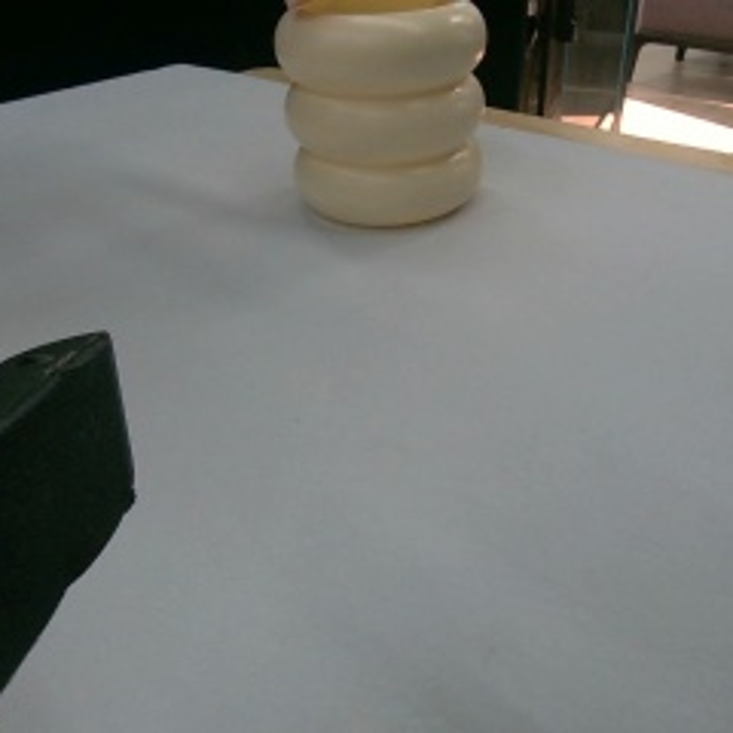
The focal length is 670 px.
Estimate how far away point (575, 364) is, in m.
0.242
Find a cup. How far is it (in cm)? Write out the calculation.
Location: (383, 114)
Endpoints: (285, 114), (484, 114)
Size in pixels = 484 − 285 = 199 px
True size ≈ 9.9 cm
Depth = focal length × true size ÷ size in pixels = 670 × 9.9 ÷ 199 = 33.3 cm
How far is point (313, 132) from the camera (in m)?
0.324
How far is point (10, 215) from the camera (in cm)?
37.9
